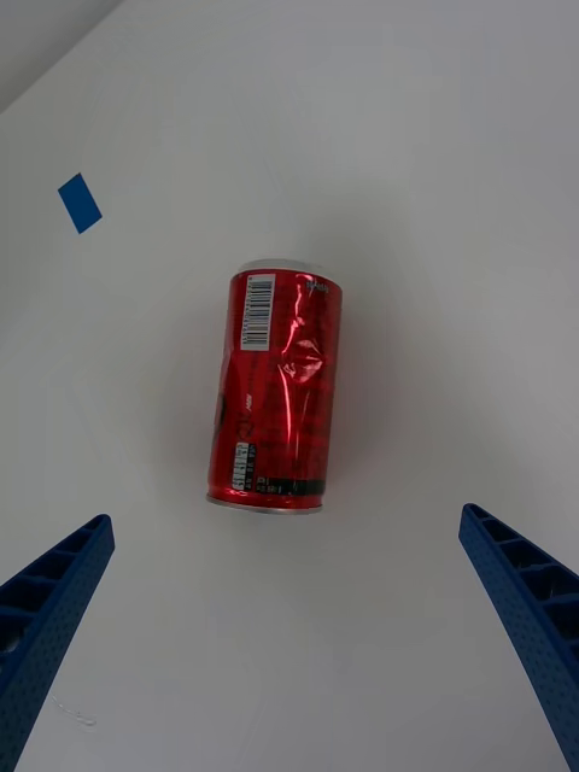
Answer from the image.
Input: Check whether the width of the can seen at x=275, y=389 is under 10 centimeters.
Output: Yes.
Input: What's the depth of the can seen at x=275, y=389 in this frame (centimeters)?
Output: 19.2 centimeters.
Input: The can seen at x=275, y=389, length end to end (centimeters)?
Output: 10.1 centimeters.
